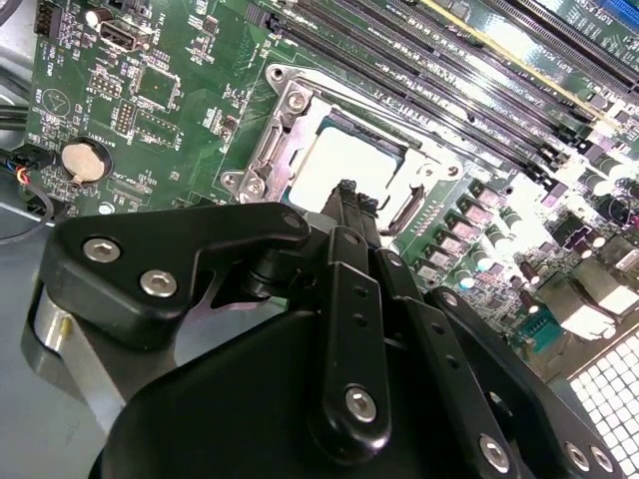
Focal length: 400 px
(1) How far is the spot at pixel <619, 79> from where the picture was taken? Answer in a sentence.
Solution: The spot at pixel <619, 79> appears at a camera distance of 160 millimeters.
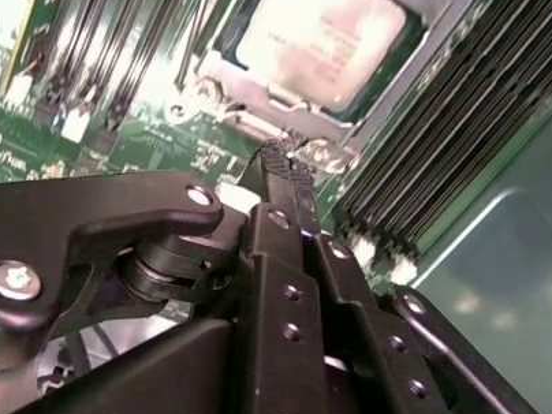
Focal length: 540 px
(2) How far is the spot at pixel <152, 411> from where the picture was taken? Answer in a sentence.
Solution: The spot at pixel <152, 411> appears at a camera distance of 65 millimeters.
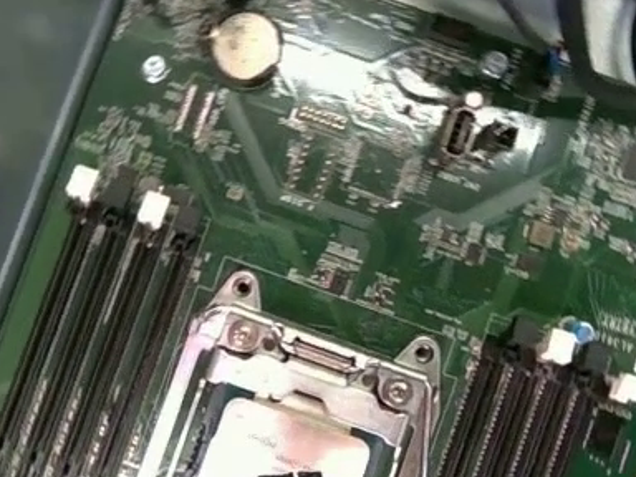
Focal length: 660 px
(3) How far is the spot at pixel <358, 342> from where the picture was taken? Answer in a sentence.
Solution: The spot at pixel <358, 342> appears at a camera distance of 193 millimeters.
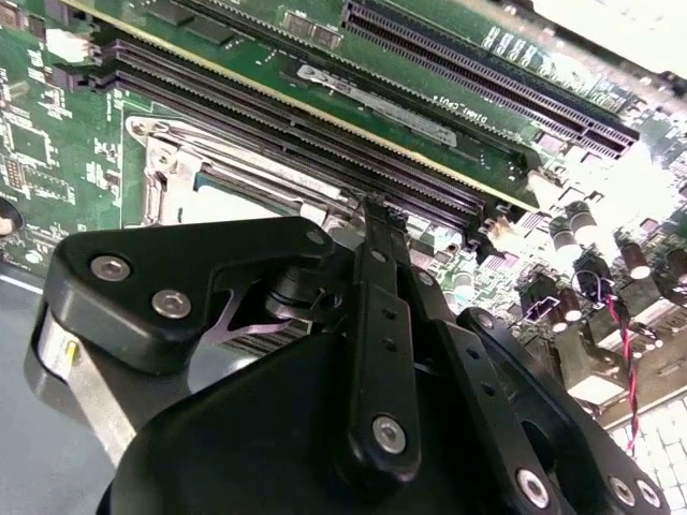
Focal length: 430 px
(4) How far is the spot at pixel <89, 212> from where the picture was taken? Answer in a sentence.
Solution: The spot at pixel <89, 212> appears at a camera distance of 190 millimeters.
